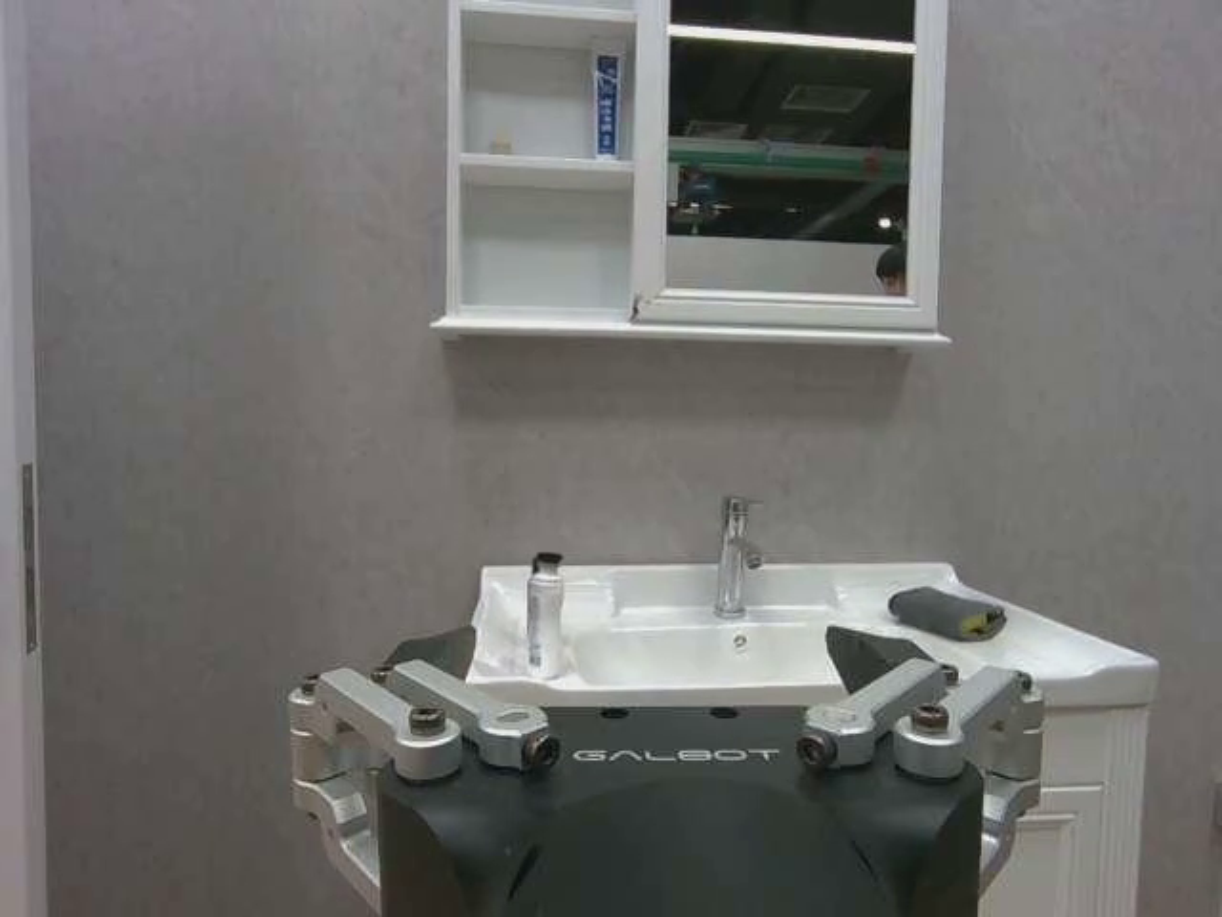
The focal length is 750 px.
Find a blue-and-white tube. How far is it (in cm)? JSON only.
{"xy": [604, 104], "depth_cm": 117.1}
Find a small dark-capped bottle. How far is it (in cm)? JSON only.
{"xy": [547, 618], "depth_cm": 90.2}
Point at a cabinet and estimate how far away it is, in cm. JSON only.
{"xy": [547, 249], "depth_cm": 122.2}
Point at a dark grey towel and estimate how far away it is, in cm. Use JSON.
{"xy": [946, 614], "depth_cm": 110.6}
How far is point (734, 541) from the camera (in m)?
1.19
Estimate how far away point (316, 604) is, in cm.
123.3
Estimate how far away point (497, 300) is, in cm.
121.7
